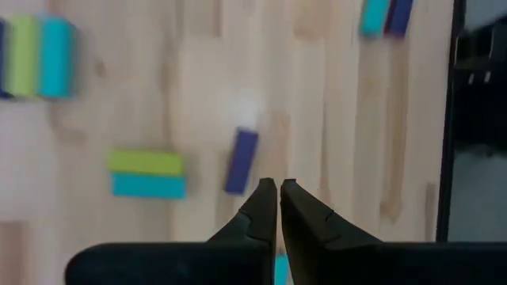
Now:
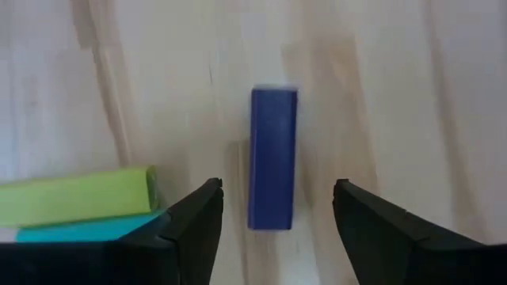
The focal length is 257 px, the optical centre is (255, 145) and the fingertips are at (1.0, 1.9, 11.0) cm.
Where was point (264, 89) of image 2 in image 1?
[243, 130]
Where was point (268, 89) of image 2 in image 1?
[245, 131]
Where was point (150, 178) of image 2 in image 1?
[182, 159]
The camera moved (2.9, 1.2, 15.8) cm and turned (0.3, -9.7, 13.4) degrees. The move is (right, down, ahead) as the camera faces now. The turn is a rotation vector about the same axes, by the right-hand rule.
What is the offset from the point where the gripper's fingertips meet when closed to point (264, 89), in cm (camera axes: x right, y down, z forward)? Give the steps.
Match in image 1: (243, 130)
Lens distortion: small
Without the rotation = (243, 130) rotated by (-0.3, 9.7, -13.4) degrees = (283, 129)
Shift in y = 129 − 89 = 40 px
Pixels from centre = 129 − 145 = -16 px
Depth = (focal length × move down − pixels from centre × move ahead) / shift = (257 × 1.2 − (-16) × 15.8) / 40 = (308.4 − (-252.8)) / 40 = 561.2 / 40 = 14.0 cm
Right of the camera = (x − centre x) × depth / focal length = (264 − 255) × 14.0 / 257 = 0.5 cm
Down from the camera = (y − centre y) × depth / focal length = (89 − 145) × 14.0 / 257 = -3.1 cm
Offset = (right, down, depth) − fingertips = (0.5, -3.1, 14.0) − (1.0, 1.9, 11.0) = (-0.5, -5.0, 3.0) cm
Is that point where the fingertips would close? no
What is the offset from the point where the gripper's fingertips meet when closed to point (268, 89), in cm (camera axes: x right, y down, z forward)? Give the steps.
Match in image 1: (245, 131)
Lens distortion: small
Without the rotation = (245, 131) rotated by (-0.3, 9.7, -13.4) degrees = (285, 130)
Shift in y = 130 − 89 = 41 px
Pixels from centre = 130 − 145 = -15 px
Depth = (focal length × move down − pixels from centre × move ahead) / shift = (257 × 1.2 − (-15) × 15.8) / 41 = (308.4 − (-237)) / 41 = 545.4 / 41 = 13.3 cm
Right of the camera = (x − centre x) × depth / focal length = (268 − 255) × 13.3 / 257 = 0.7 cm
Down from the camera = (y − centre y) × depth / focal length = (89 − 145) × 13.3 / 257 = -2.9 cm
Offset = (right, down, depth) − fingertips = (0.7, -2.9, 13.3) − (1.0, 1.9, 11.0) = (-0.3, -4.8, 2.3) cm
Is that point where the fingertips would close? no
